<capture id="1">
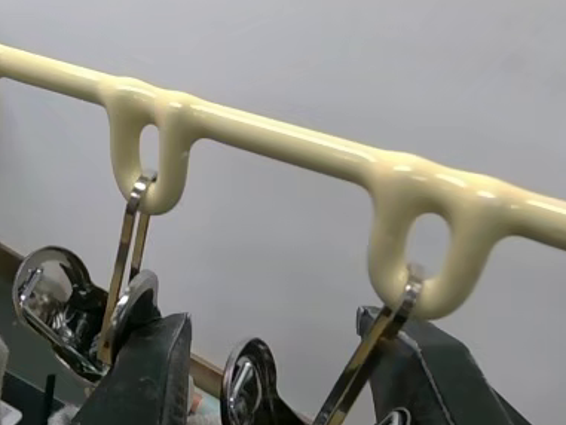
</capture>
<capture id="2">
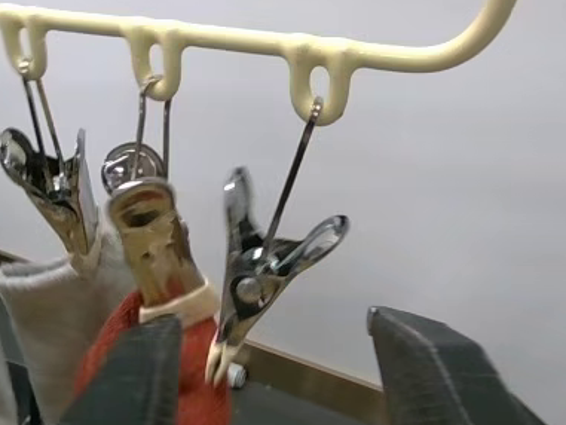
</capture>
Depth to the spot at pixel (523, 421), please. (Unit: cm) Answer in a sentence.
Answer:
Looking through the camera, the spot at pixel (523, 421) is about 7.0 cm away.
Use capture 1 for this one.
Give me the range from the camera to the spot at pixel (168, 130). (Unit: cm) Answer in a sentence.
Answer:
The depth of the spot at pixel (168, 130) is 8.7 cm.
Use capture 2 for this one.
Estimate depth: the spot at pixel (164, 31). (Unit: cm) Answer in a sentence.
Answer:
The spot at pixel (164, 31) sits 18.2 cm from the camera.
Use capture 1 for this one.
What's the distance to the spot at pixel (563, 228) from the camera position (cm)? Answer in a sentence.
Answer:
The distance between the camera and the spot at pixel (563, 228) comes out to 7.2 cm.
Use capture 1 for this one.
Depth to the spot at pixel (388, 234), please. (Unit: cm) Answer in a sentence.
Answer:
In camera coordinates, the spot at pixel (388, 234) has a depth of 8.1 cm.
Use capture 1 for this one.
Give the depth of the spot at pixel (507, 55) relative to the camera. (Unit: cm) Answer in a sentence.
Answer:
The z-distance from the camera to the spot at pixel (507, 55) is 72.7 cm.
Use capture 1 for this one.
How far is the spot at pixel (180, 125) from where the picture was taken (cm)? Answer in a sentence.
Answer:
The scene depth at the spot at pixel (180, 125) is 8.6 cm.
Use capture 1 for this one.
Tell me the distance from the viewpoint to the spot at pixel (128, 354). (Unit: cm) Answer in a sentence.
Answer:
The distance between the camera and the spot at pixel (128, 354) comes out to 7.9 cm.
